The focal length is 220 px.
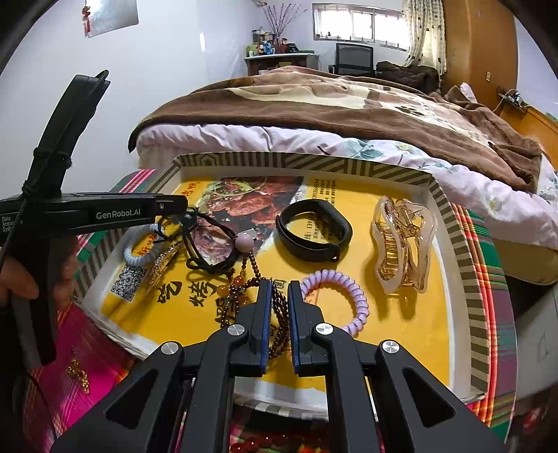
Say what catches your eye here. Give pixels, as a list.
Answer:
- dark bead bracelet [277,313]

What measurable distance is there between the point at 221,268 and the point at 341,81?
137.7 cm

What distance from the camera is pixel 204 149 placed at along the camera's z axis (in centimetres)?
54.4

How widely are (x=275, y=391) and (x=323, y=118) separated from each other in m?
0.609

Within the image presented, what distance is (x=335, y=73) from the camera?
182.8cm

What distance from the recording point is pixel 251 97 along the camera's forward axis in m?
0.683

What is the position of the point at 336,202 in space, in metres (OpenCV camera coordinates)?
(0.060, -0.032, 0.213)

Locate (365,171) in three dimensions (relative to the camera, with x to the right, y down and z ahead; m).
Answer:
(0.098, -0.069, 0.219)

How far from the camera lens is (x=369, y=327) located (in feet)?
0.416

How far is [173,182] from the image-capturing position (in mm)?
259

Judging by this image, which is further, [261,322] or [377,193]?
[377,193]

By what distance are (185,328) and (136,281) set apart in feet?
0.243

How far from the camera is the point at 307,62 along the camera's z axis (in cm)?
174.5

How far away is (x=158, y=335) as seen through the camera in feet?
0.429

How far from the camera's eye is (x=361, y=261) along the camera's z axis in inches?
6.42

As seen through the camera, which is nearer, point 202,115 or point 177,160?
point 177,160

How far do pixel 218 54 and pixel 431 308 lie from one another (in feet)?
7.559

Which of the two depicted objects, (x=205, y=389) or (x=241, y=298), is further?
(x=241, y=298)
